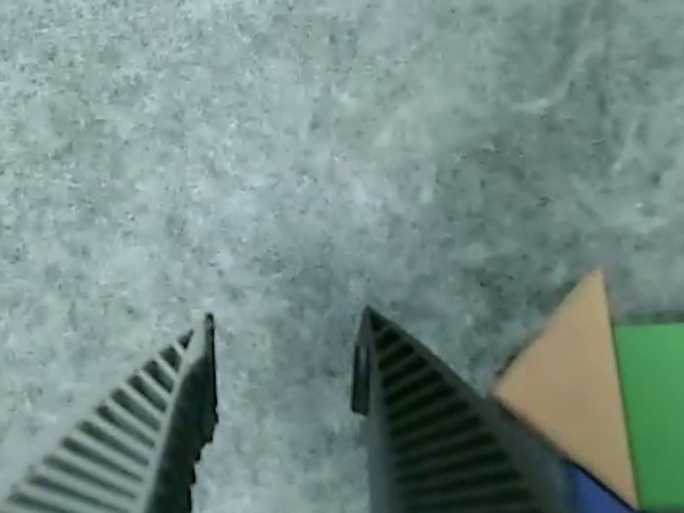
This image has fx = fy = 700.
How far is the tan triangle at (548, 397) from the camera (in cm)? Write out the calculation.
Physical span ≈ 2.3 cm
Edges: (505, 404), (620, 387)
Apparent span = √((620 − 505)² + (404 − 387)²) = 116 px
Depth = focal length × physical span ÷ apparent span = 700 × 2.3 ÷ 116 = 13.9 cm
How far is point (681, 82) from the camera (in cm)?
16.1
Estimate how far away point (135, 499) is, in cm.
8.7
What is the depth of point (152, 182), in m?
0.171
